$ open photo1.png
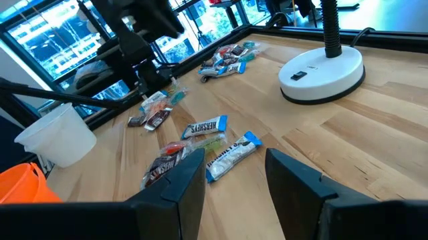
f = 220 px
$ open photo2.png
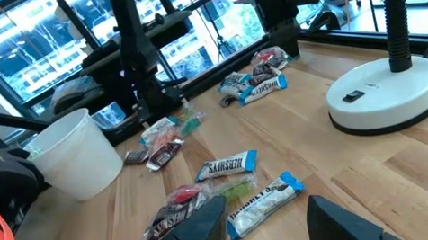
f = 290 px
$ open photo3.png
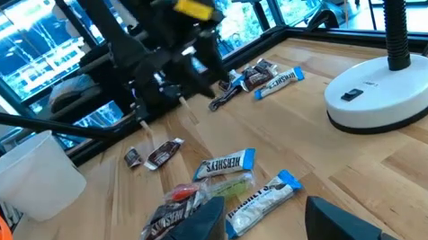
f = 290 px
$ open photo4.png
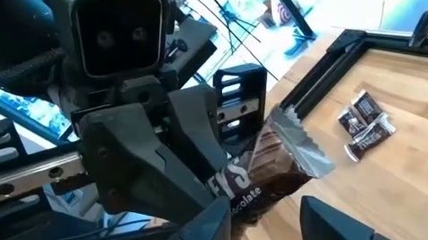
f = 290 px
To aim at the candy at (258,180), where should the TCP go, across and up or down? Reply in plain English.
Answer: Shift it 0 cm left and 1 cm up.
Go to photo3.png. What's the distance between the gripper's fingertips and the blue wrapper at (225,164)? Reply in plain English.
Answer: Close to 28 cm.
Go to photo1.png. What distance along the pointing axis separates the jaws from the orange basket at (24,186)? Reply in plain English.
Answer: 13 cm more.
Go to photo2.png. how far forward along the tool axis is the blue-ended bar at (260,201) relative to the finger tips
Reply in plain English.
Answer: The blue-ended bar at (260,201): 17 cm.
